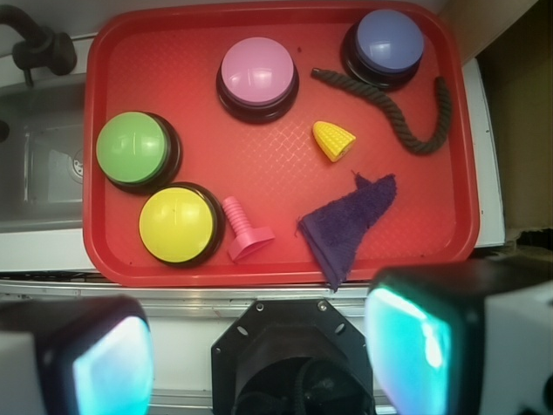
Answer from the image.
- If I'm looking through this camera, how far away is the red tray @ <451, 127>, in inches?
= 12.1
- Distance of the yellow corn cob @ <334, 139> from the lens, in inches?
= 10.9
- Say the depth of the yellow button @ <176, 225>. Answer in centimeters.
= 26.4
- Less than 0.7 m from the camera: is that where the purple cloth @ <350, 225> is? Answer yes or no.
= yes
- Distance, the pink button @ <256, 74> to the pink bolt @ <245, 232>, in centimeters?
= 15.0
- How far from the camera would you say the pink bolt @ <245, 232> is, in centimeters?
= 26.0
